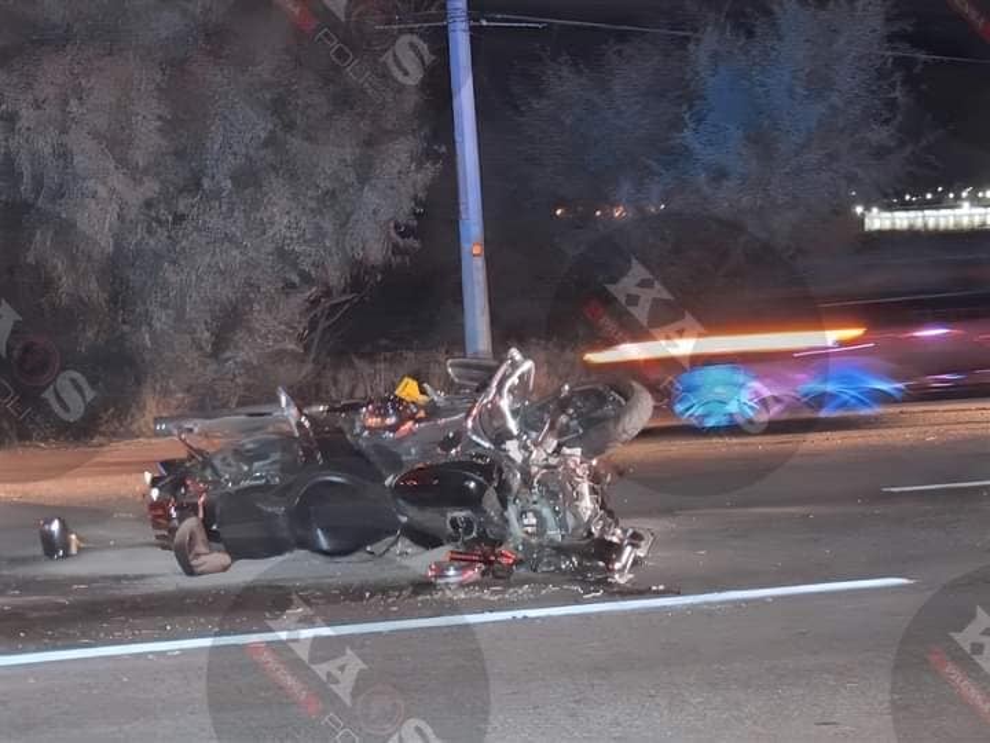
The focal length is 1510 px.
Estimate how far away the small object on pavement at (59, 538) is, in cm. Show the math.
Edges: (57, 516), (57, 560)
Actual size ≈ 30.9 cm
Size in the image = 560 - 516 = 44 px
Distance = focal length * actual size / size in the image = 1510 * 30.9 / 44 = 1060.4 cm
